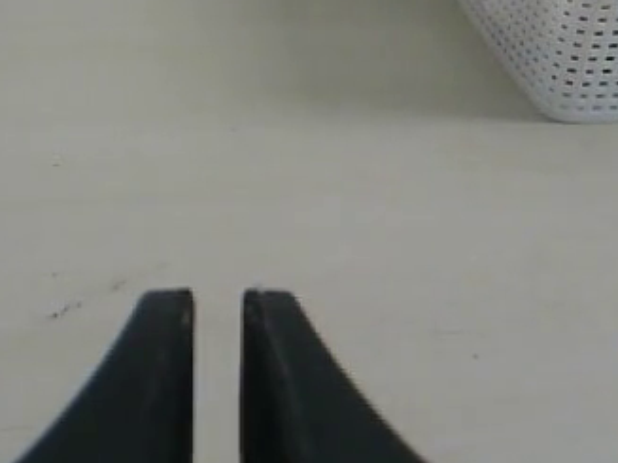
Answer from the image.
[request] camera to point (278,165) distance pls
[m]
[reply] approx. 0.465 m
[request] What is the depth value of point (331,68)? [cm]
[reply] approx. 54.6 cm
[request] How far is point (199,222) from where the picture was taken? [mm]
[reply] approx. 426 mm
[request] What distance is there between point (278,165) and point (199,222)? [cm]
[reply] approx. 6.0 cm
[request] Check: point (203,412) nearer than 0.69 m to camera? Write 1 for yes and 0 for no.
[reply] 1
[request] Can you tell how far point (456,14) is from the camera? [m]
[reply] approx. 0.616 m
